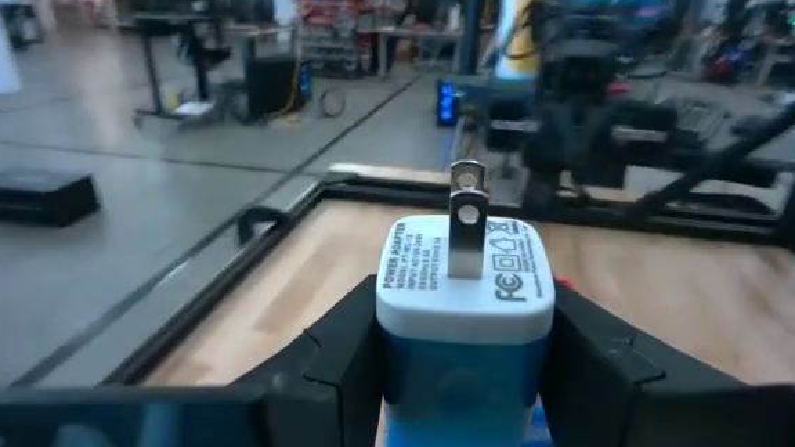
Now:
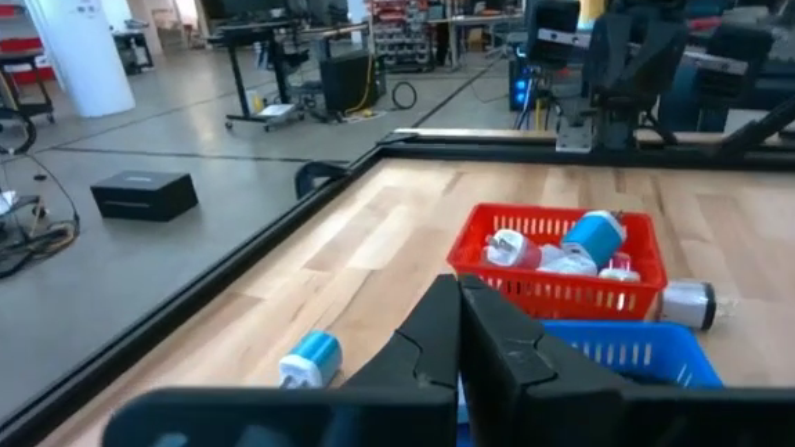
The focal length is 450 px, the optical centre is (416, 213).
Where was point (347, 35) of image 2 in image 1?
[274, 35]
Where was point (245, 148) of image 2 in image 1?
[156, 148]
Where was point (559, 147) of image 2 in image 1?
[492, 201]
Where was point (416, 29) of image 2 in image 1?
[345, 36]
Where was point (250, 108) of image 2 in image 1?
[164, 104]
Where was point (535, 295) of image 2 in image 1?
hidden
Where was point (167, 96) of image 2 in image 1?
[62, 80]
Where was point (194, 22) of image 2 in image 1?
out of view
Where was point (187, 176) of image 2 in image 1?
[88, 178]
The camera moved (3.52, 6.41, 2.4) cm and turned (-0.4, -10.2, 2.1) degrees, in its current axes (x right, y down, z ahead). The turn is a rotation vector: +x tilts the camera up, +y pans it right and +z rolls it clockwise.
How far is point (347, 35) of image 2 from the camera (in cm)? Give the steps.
In image 1: (274, 35)
Lens distortion: small
With the camera's turn undone = (274, 35) rotated by (0.4, 10.2, -2.1) degrees = (352, 42)
Shift in y = 42 - 35 = 7 px, too small to triangulate
Depth ≈ 492.4 cm
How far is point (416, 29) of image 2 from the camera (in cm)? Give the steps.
In image 1: (345, 36)
Lens distortion: small
With the camera's turn undone = (345, 36) rotated by (0.4, 10.2, -2.1) degrees = (419, 36)
Shift in y = 36 - 29 = 7 px, too small to triangulate
Depth ≈ 506.3 cm
